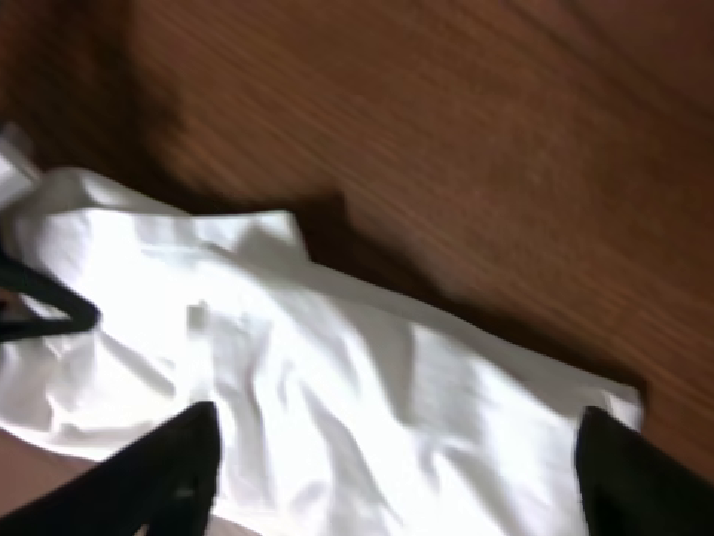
Approach-axis distance from fingertips to the white garment seen at x=397, y=419, please. Report lengths in inches.
=> roughly 4.6 in
